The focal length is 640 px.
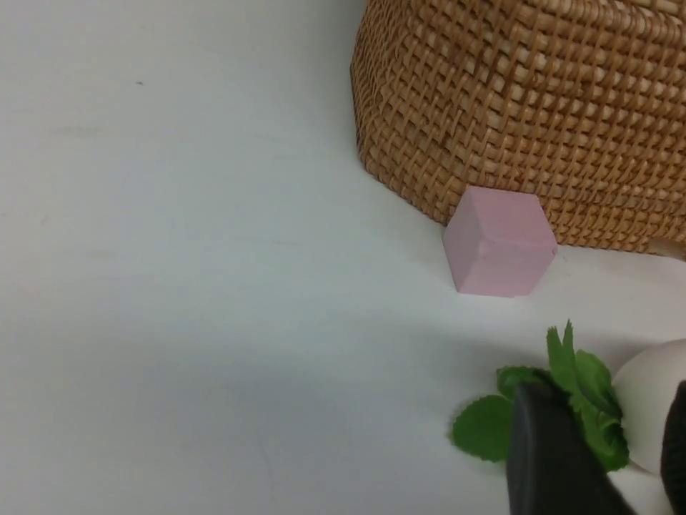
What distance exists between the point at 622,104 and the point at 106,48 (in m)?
0.257

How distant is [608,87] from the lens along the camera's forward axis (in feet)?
0.865

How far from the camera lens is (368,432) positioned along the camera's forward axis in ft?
0.754

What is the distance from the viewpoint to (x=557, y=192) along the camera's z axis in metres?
0.301

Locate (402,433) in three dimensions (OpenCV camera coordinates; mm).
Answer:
(22, 64, 233)

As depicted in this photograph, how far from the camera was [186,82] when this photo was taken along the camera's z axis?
13.57 inches

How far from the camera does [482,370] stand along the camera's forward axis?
0.263 m

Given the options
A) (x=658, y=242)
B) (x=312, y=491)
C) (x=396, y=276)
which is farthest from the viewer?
(x=658, y=242)

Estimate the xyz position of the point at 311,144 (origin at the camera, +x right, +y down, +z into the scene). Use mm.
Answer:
(-16, -59, 337)

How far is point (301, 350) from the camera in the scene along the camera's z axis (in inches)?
9.71

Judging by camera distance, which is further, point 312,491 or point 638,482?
point 638,482

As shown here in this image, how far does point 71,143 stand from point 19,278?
0.080 m

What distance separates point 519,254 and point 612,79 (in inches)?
3.16

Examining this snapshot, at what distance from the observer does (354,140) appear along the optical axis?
34.8 cm

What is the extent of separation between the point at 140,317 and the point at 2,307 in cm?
4.5

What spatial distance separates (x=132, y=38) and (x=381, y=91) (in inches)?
5.79

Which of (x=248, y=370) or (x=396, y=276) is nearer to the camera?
(x=248, y=370)

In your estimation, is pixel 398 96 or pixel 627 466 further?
pixel 398 96

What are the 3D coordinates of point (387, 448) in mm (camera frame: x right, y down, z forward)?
(16, 67, 227)

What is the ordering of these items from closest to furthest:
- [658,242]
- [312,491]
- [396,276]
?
[312,491], [396,276], [658,242]

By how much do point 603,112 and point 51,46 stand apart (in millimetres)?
270

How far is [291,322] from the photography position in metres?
0.255

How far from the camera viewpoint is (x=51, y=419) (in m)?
0.205
